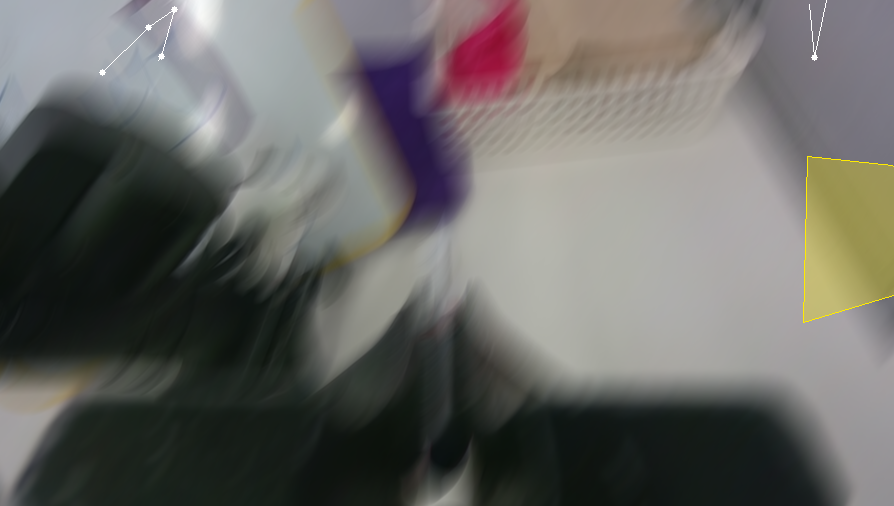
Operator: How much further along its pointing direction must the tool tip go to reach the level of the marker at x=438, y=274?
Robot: It's 0.7 in.
